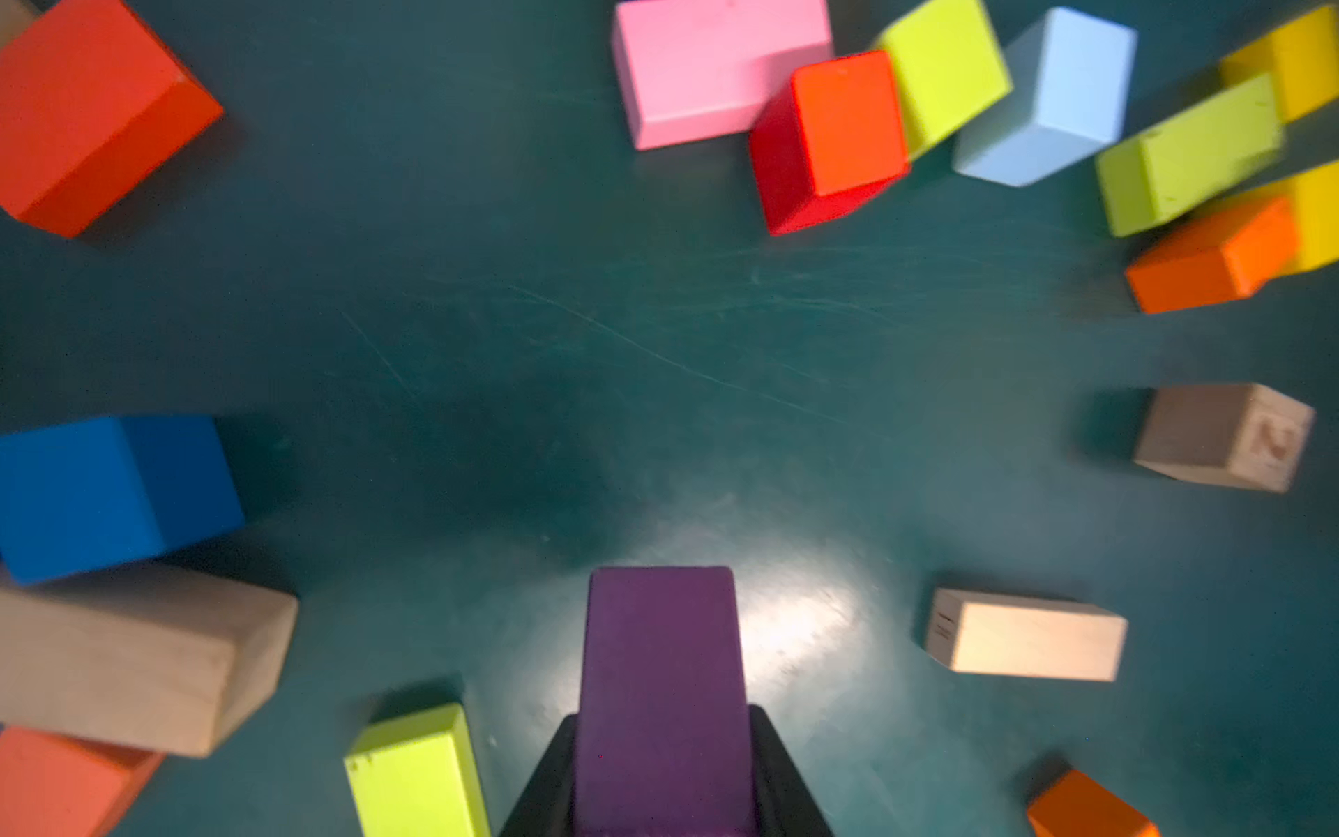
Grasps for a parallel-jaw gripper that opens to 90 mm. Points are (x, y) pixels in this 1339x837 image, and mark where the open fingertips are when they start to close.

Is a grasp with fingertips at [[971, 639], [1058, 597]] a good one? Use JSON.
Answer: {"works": false, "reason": "too_narrow"}

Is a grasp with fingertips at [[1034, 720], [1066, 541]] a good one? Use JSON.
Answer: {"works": true}

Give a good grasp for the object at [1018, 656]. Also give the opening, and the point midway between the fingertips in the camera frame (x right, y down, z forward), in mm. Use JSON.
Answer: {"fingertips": [[1003, 689], [1028, 566]], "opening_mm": 47, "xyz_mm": [139, 63, 183]}

